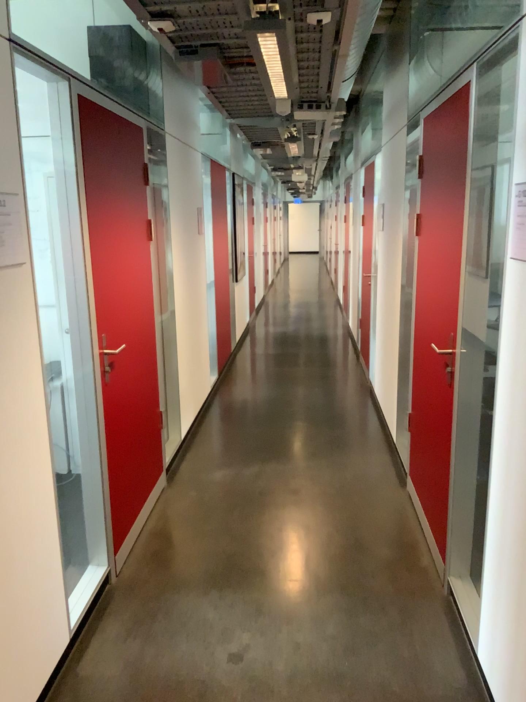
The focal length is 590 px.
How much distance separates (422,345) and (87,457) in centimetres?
165

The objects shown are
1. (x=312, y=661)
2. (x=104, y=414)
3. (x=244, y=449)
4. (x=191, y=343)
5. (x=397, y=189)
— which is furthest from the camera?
(x=191, y=343)

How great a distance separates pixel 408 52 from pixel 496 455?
108 inches

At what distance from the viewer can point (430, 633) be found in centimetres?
231

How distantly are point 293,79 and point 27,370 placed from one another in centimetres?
199

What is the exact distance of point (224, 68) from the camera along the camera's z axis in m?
2.88

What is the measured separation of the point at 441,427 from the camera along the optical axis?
266 centimetres

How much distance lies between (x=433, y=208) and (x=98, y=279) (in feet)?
5.00

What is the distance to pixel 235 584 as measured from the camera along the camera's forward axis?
2656mm

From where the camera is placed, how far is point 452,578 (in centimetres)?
249

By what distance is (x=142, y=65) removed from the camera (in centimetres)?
367

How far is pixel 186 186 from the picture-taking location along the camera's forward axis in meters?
4.43

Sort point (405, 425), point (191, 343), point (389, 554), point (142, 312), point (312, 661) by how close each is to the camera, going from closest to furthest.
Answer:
1. point (312, 661)
2. point (389, 554)
3. point (142, 312)
4. point (405, 425)
5. point (191, 343)

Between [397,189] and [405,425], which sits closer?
[405,425]

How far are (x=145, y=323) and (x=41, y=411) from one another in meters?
1.43

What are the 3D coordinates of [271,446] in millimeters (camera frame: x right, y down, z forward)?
(68, 749, 4238)

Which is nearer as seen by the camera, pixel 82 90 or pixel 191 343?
pixel 82 90

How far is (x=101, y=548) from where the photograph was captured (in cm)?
263

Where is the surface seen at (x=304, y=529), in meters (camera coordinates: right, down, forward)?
(0.22, 0.98, 3.11)

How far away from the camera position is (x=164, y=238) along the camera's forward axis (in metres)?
3.65

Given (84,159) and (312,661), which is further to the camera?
(84,159)

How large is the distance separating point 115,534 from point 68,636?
0.62 m

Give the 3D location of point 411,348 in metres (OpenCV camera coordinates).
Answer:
(0.88, 0.03, 3.48)
